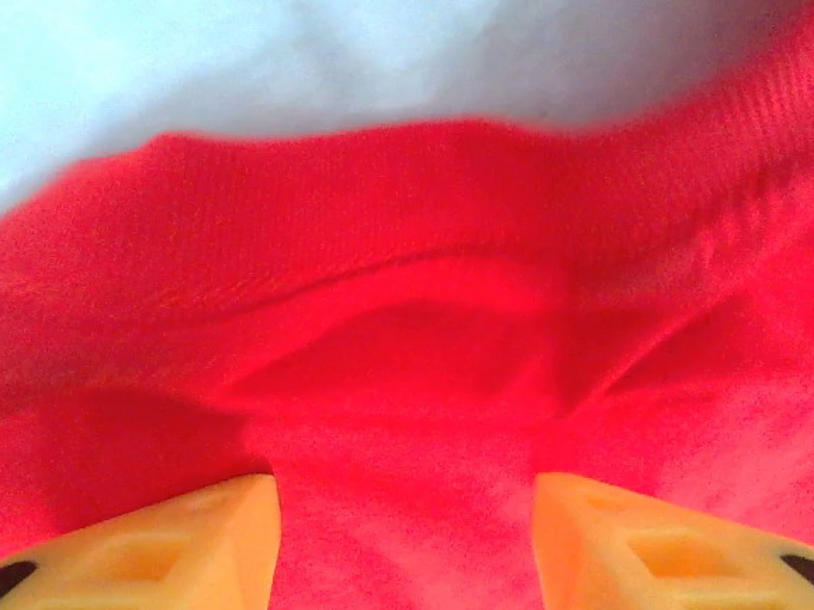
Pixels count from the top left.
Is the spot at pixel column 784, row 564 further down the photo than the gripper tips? yes
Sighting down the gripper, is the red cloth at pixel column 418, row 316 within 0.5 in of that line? no
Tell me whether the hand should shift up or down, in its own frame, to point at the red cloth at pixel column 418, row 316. up
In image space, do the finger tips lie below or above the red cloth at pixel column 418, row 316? below
